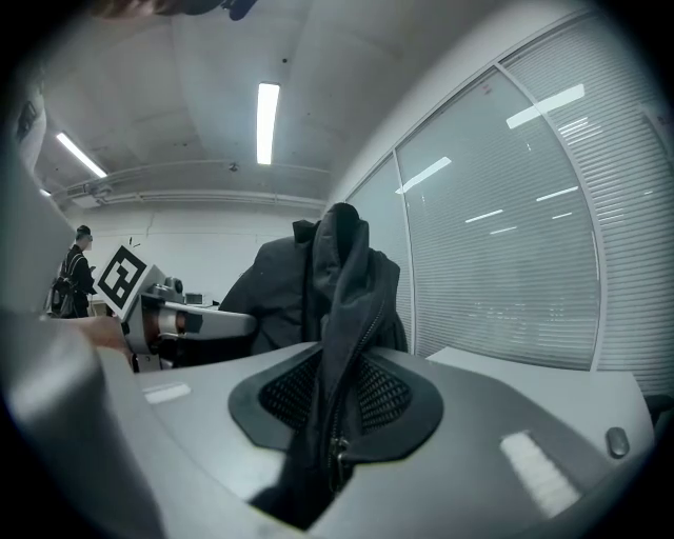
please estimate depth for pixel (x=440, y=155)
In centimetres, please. The camera is 84.6 cm from pixel (x=440, y=155).
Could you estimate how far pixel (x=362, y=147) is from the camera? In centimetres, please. It's about 174.6 cm away.
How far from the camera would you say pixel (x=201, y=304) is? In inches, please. The depth is 80.9 in.
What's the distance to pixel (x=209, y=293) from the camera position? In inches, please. Approximately 88.4 in.
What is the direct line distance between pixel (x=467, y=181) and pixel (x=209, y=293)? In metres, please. approx 3.465 m
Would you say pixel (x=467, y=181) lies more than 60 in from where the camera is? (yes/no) No.
